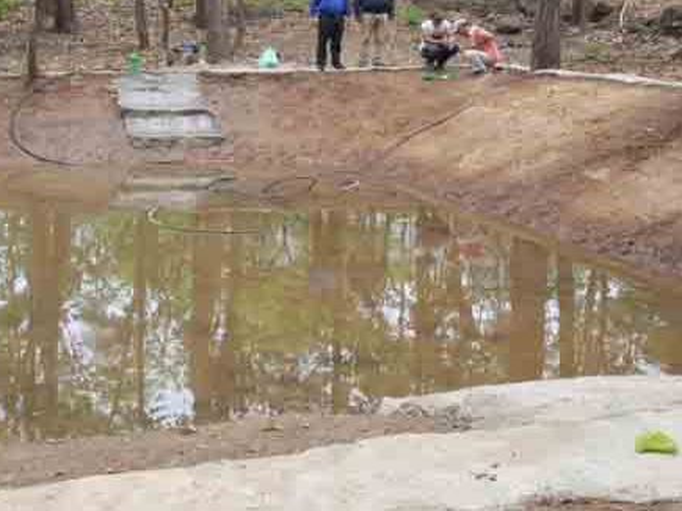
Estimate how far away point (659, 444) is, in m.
3.691
